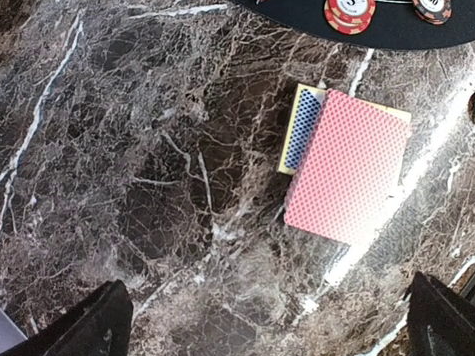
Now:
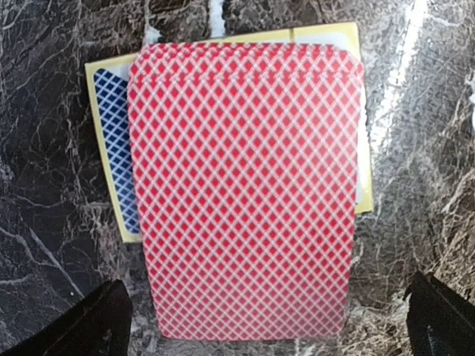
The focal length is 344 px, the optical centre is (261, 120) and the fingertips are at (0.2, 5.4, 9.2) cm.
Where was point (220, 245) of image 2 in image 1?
[329, 189]
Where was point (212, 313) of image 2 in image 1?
[314, 219]
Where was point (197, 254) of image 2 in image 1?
[319, 188]
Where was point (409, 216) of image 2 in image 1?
[405, 218]
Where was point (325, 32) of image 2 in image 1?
[400, 114]
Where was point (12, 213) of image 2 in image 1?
[191, 139]
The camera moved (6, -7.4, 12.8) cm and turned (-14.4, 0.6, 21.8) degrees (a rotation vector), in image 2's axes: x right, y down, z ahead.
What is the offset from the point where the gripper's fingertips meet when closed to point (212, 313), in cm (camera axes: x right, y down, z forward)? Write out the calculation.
In image 1: (314, 219)
Lens distortion: too large to triangulate
Depth by eye ≈ 9.9 cm
Right of the camera ≈ -1.6 cm
Down from the camera ≈ 6.3 cm
From the fingertips = (right, down, depth) − fingertips = (-1.6, 6.3, 9.9) − (0.2, 5.4, 9.2) = (-1.8, 0.9, 0.7) cm
Between the fingers? maybe
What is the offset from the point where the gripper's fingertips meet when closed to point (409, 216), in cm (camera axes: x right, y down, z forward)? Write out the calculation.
In image 1: (405, 218)
Lens distortion: large, but it mostly cancels out here
Corrected for the turn = (405, 218) rotated by (14.4, -0.6, -21.8) degrees = (408, 73)
Shift in y = 73 − 216 = -143 px
Pixels from centre = 73 − 120 = -47 px
Depth = (focal length × move down − pixels from centre × move ahead) ÷ shift = (344 × (-7.4) − (-47) × 12.8) ÷ (-143) = (-2545.6 − (-601.6)) ÷ (-143) = -1944 ÷ (-143) = 13.6 cm
Right of the camera ≈ 6.4 cm
Down from the camera ≈ 4.2 cm
From the fingertips = (right, down, depth) − fingertips = (6.4, 4.2, 13.6) − (0.2, 5.4, 9.2) = (6.2, -1.2, 4.4) cm
Between the fingers? no
